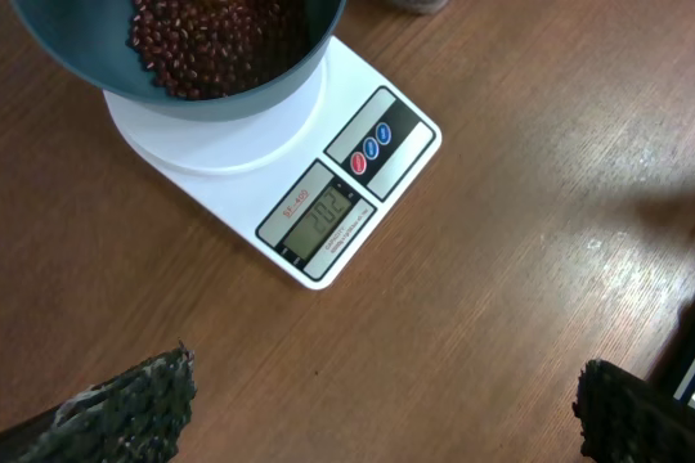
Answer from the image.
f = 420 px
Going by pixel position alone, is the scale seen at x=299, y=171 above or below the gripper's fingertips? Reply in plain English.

In the picture, the scale seen at x=299, y=171 is above the gripper's fingertips.

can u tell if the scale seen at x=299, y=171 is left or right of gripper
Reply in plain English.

With the gripper as reference, the scale seen at x=299, y=171 sits to the left.

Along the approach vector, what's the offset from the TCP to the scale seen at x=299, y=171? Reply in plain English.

Along where the gripper points, the separation between its tips and the scale seen at x=299, y=171 is 8.1 in.

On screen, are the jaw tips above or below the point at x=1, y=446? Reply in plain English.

The jaw tips appear above the point at x=1, y=446 in the picture.

